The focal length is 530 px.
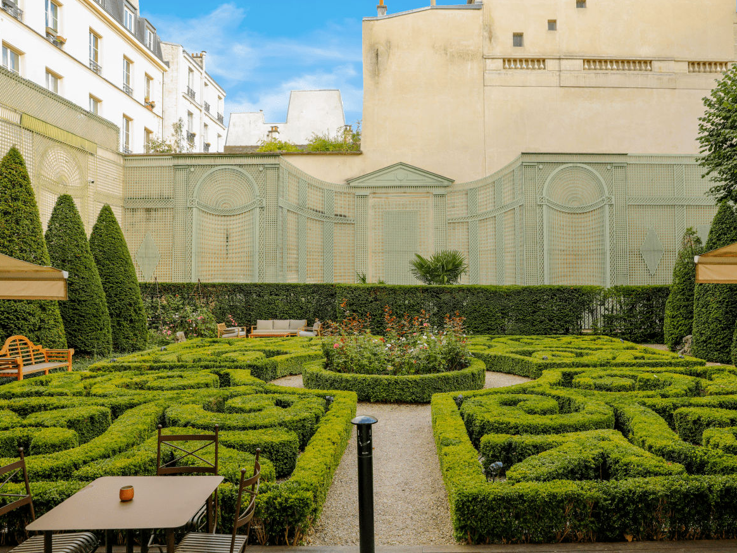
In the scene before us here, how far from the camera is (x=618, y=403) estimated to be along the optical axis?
6.00 m

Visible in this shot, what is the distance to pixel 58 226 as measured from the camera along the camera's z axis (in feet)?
37.1

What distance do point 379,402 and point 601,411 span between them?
327 cm

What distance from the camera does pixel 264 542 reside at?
3.58 m

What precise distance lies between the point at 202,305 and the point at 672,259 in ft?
53.4

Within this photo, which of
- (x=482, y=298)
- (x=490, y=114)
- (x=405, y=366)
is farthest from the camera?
(x=490, y=114)

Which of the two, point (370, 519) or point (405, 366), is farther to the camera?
point (405, 366)

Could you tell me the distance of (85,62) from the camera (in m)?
23.3

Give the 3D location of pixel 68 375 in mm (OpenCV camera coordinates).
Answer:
(-4618, 1523, 8133)

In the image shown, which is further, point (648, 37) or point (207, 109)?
point (207, 109)

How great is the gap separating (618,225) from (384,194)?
336 inches

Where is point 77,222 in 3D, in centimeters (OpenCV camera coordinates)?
(-633, -118, 1153)

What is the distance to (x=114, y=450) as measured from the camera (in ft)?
15.0

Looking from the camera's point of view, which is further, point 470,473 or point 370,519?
point 470,473

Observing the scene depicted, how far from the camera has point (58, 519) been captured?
251cm

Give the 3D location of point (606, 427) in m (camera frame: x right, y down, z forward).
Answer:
(2.44, 1.55, 5.38)

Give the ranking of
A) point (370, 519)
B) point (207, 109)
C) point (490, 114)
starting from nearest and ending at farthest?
1. point (370, 519)
2. point (490, 114)
3. point (207, 109)

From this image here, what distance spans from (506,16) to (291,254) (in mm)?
13608

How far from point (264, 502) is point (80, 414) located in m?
2.94

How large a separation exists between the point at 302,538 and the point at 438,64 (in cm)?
2168

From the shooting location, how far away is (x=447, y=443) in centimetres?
489

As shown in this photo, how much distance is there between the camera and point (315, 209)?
1988cm

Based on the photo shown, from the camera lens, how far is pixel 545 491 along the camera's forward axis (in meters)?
3.57
